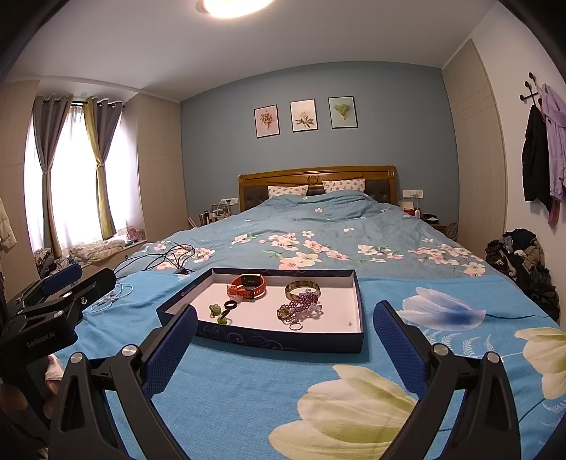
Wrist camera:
[INFO] depth to the spot at (239, 351): 24.7 cm
[INFO] depth to the spot at (386, 359): 20.4 cm
[INFO] depth to the spot at (363, 400): 15.7 cm
[INFO] depth to the spot at (260, 288): 38.6 cm
[INFO] depth to the spot at (259, 267): 65.6 cm
[INFO] depth to the spot at (197, 242): 120.2 cm
[INFO] the spot at (396, 155) observed depth: 202.3 cm
[INFO] Euclidean distance the spot at (363, 400) to the spot at (396, 155): 247.1 cm
